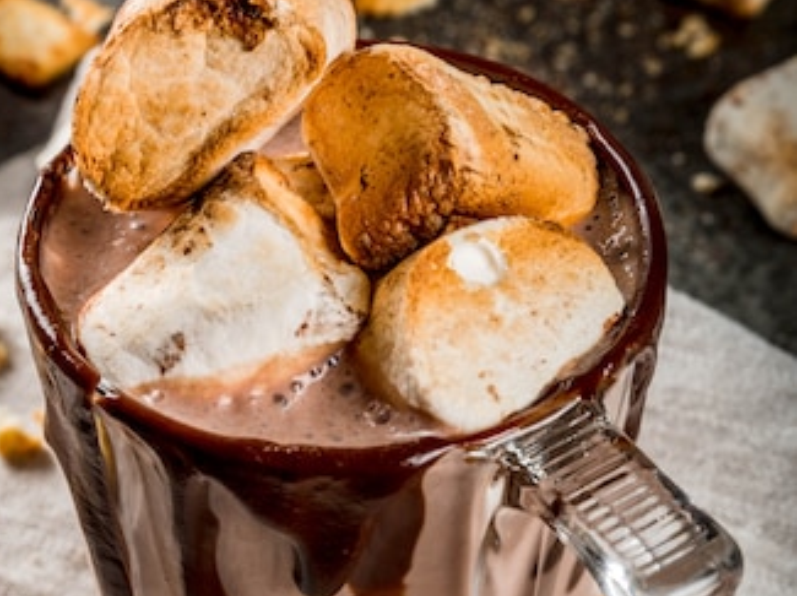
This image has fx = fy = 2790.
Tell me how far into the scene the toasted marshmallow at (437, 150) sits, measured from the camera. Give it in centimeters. Roughly 36.2 cm from the viewpoint.
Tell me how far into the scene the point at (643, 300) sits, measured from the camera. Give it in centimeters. Roughly 37.5 cm from the viewpoint.
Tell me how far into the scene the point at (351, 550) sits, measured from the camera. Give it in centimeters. Roughly 37.1 cm from the viewpoint.
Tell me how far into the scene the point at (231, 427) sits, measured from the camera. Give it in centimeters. Roughly 36.3 cm from the viewpoint.
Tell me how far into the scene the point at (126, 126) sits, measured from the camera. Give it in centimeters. Roughly 36.9 cm from the viewpoint.
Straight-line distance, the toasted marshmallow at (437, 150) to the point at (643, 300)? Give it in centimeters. 3.6 cm
